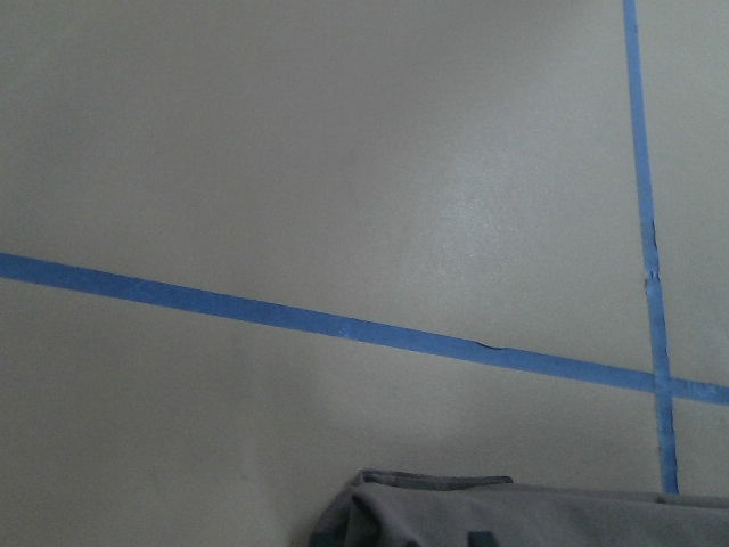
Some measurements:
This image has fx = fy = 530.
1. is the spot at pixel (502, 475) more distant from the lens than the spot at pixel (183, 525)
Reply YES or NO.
YES
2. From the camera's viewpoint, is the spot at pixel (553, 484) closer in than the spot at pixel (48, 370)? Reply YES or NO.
NO
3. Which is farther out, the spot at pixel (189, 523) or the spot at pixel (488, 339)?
The spot at pixel (488, 339) sits farther back.
